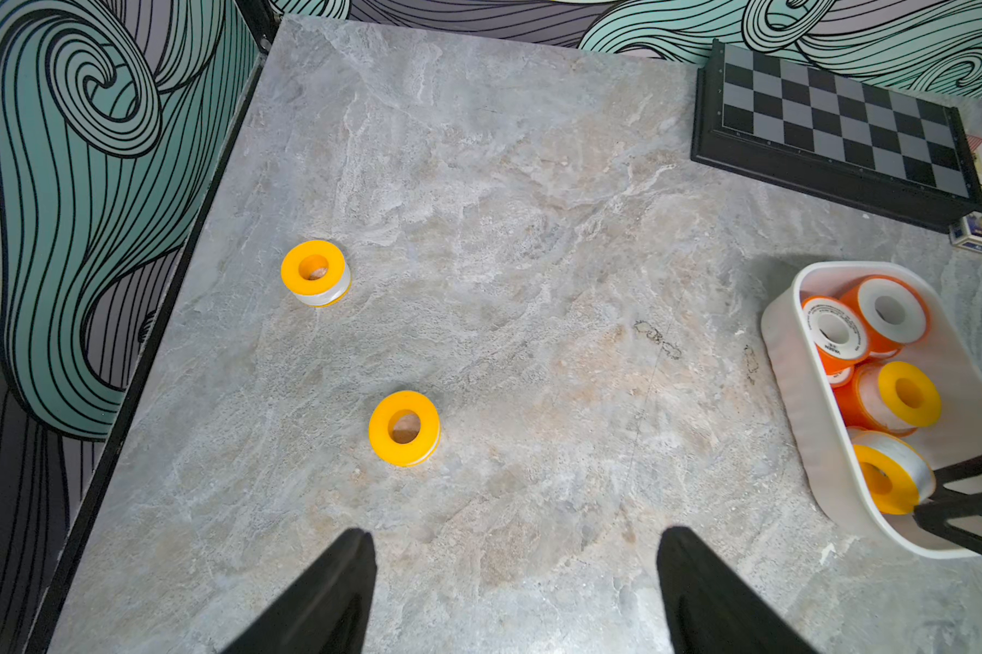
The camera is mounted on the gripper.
Operator: Where does the yellow sealing tape spool at (405, 403) sit laterally compared with the fingertips, in m? Leave out the unit. Positive means right.
Robot: -0.101
Operator: How far ahead, along the approach direction, is the yellow sealing tape spool at (405, 403) from the gripper fingers, in m? Leave out the unit.
Robot: 0.206
